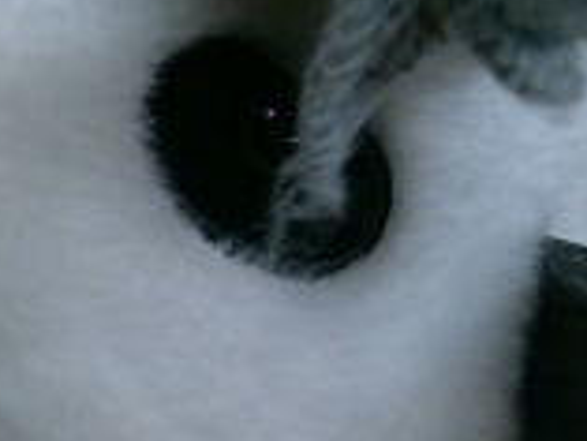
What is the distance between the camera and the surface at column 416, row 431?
approx. 93mm

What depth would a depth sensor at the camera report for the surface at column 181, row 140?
approx. 89mm

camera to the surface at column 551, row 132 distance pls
approx. 102mm

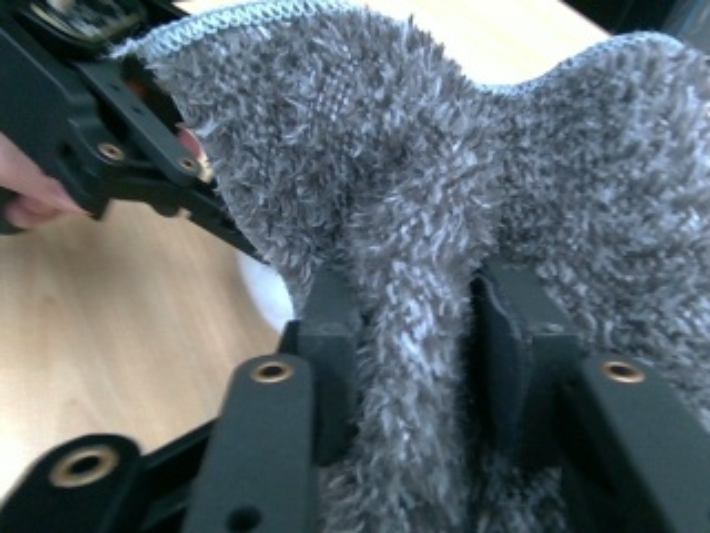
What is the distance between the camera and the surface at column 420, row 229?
approx. 89mm

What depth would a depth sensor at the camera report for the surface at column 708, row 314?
approx. 91mm

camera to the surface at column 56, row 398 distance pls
approx. 215mm

